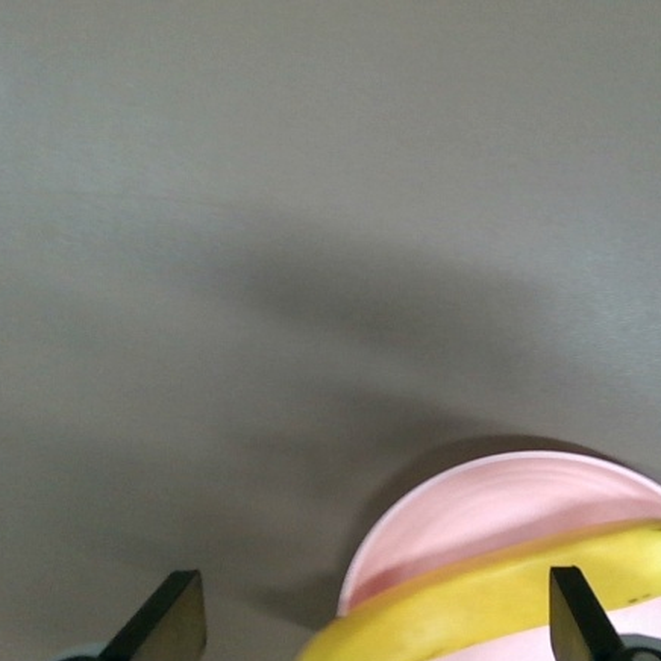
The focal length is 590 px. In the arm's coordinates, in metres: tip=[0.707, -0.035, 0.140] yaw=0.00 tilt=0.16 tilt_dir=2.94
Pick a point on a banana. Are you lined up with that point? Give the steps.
Banana: at (484, 598)
Where the gripper would land: (436, 458)
Error right in the image ≈ 0.026 m
Error up in the image ≈ -0.052 m
Image right, in the arm's axes = (cos(yaw), sin(yaw)) = (cos(0.00), sin(0.00)) = (1.000, 0.000)
Image up, in the arm's axes = (-sin(yaw), cos(yaw)) = (0.000, 1.000)
Move = error right × image right + error up × image up = 0.026 × (1.000, 0.000) + (-0.052) × (0.000, 1.000) = (0.026, -0.052) m
New position = tip + move = (0.707, -0.035) + (0.026, -0.052) = (0.733, -0.087) m
Length of the move = √(0.026² + (-0.052)²) = 0.058 m
Lined up (within 0.02 m)? 0.058 ≥ 0.02, so no
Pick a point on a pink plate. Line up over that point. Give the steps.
Pink plate: at (498, 501)
Where the gripper would land: (436, 458)
Error right in the image ≈ 0.031 m
Error up in the image ≈ -0.018 m
Image right, in the arm's axes = (cos(yaw), sin(yaw)) = (cos(0.00), sin(0.00)) = (1.000, 0.000)
Image up, in the arm's axes = (-sin(yaw), cos(yaw)) = (0.000, 1.000)
Move = error right × image right + error up × image up = 0.031 × (1.000, 0.000) + (-0.018) × (0.000, 1.000) = (0.031, -0.018) m
New position = tip + move = (0.707, -0.035) + (0.031, -0.018) = (0.738, -0.053) m
Length of the move = √(0.031² + (-0.018)²) = 0.036 m
Already lined up (within 0.02 m)? 0.036 ≥ 0.02, so no
